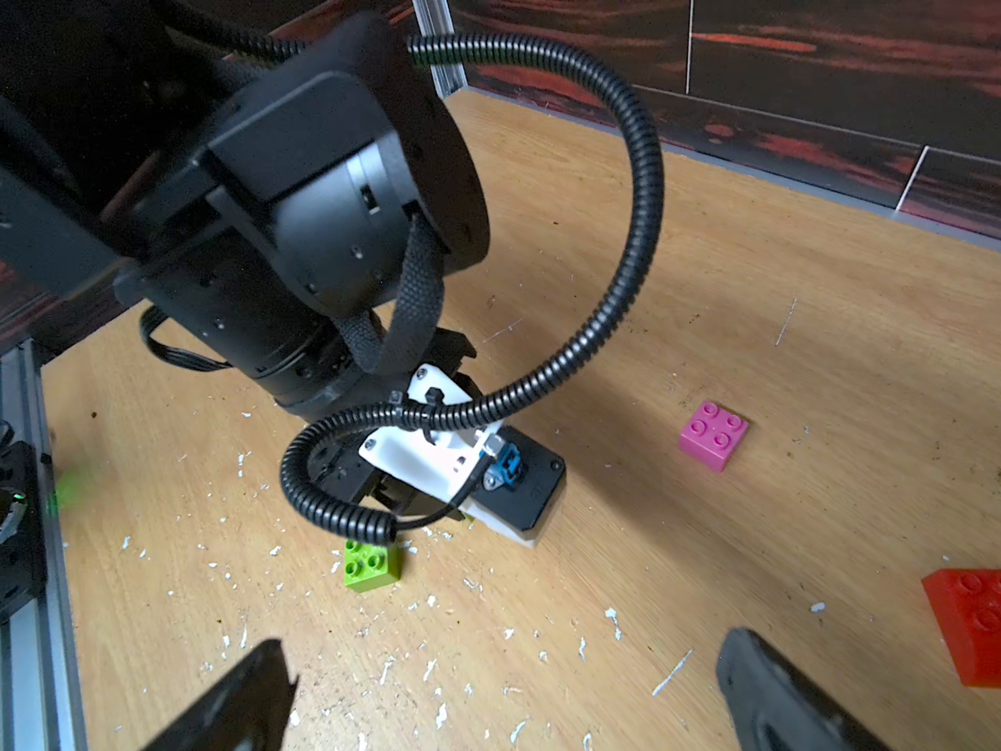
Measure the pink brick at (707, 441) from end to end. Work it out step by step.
Real size ≈ 3.6 cm
Edges: (697, 459), (727, 410)
Size in pixels = √((727 - 697)² + (459 - 410)²) = 57 px
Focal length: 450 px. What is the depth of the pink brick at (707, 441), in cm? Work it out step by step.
Depth = focal length × real size / size in pixels = 450 × 3.6 / 57 = 28.4 cm
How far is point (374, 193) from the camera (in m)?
0.14
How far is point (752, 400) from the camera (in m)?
0.33
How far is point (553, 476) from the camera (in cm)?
18.4
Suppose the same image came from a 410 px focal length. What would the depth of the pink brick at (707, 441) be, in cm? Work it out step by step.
Depth = focal length × real size / size in pixels = 410 × 3.6 / 57 = 25.9 cm
